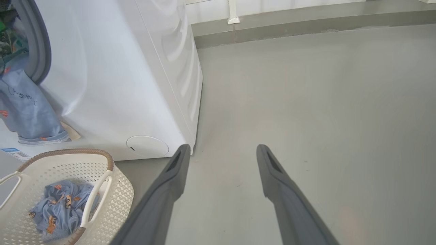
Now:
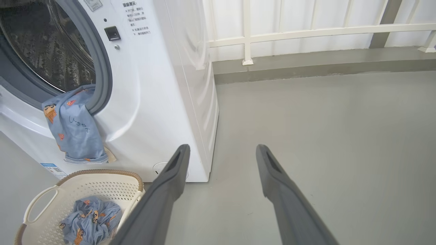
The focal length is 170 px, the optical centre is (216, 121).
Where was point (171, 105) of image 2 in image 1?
[127, 59]
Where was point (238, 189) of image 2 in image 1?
[226, 160]
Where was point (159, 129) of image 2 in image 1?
[121, 95]
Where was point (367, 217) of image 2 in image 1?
[367, 180]
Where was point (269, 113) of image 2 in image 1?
[259, 76]
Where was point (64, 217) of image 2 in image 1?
[34, 205]
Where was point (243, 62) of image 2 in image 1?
[228, 21]
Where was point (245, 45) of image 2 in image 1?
[230, 1]
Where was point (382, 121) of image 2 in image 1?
[380, 78]
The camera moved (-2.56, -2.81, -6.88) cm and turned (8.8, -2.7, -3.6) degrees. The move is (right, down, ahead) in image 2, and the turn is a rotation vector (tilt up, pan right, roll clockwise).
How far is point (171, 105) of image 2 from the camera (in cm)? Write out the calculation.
Same point in image 1: (127, 59)
Lens distortion: small
Corrected for the turn = (127, 59) rotated by (-8.8, 2.7, 3.6) degrees = (144, 83)
Shift in x = 144 - 171 = -27 px
Pixels from centre = 144 - 216 = -72 px
Depth = (focal length * move right - pixels from centre * move ahead) / shift = (170 * (-2.56) - (-72) * (-6.88)) / (-27) = (-435.2 - 495.36) / (-27) = -930.56 / (-27) = 34.5 cm
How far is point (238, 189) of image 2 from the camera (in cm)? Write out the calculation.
Same point in image 1: (226, 160)
Lens distortion: small
Corrected for the turn = (226, 160) rotated by (-8.8, 2.7, 3.6) degrees = (231, 190)
Shift in x = 231 - 238 = -7 px, too small to triangulate
Depth ≈ 50.2 cm
